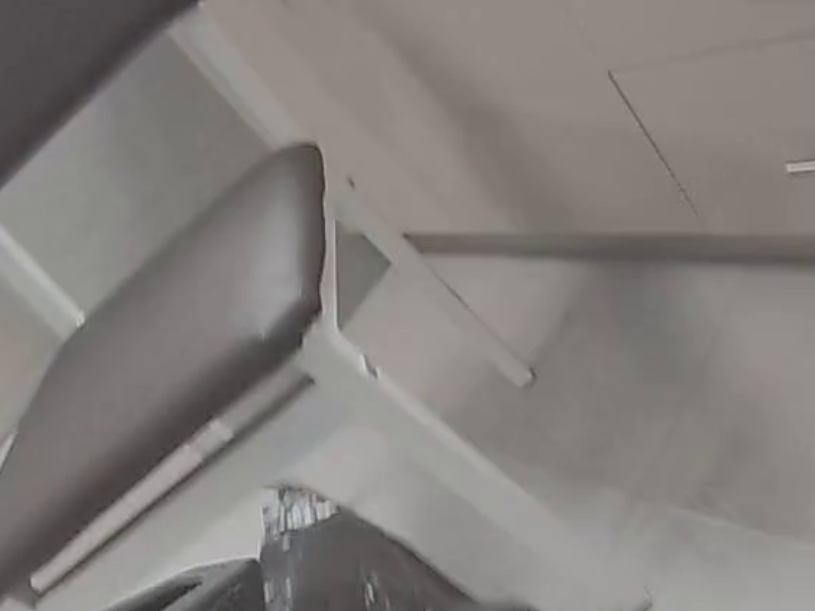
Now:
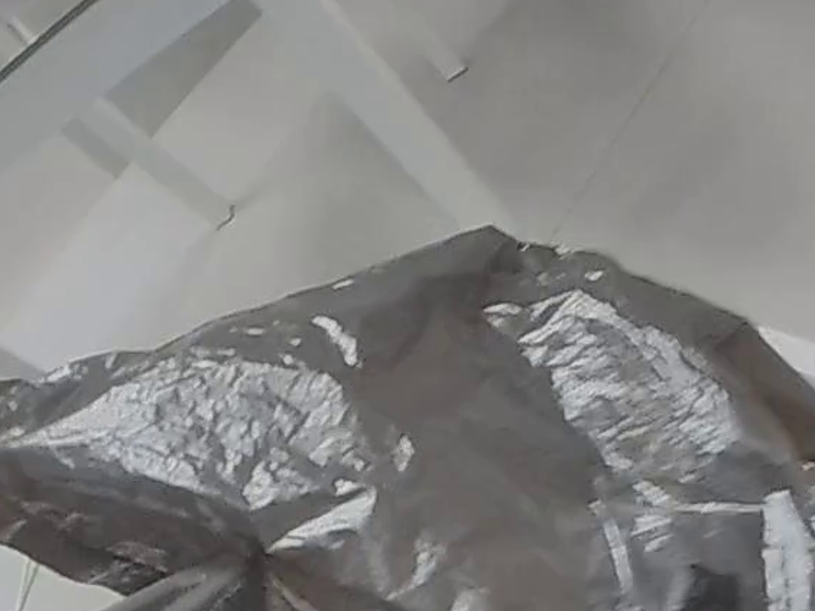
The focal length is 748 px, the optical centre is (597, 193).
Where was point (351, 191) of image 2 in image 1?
[451, 513]
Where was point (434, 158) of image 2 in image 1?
[512, 506]
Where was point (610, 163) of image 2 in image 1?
[663, 462]
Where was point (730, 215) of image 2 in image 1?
[765, 504]
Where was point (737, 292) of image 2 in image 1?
[776, 572]
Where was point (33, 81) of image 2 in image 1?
[209, 487]
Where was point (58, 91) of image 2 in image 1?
[227, 492]
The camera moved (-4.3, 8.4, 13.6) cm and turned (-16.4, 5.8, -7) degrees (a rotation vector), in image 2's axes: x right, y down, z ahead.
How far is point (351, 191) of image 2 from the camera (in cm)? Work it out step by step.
In image 1: (451, 513)
Lens distortion: too large to triangulate
Depth ≈ 77.9 cm
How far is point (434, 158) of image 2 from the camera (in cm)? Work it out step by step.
In image 1: (512, 506)
Lens distortion: too large to triangulate
Depth ≈ 43.1 cm
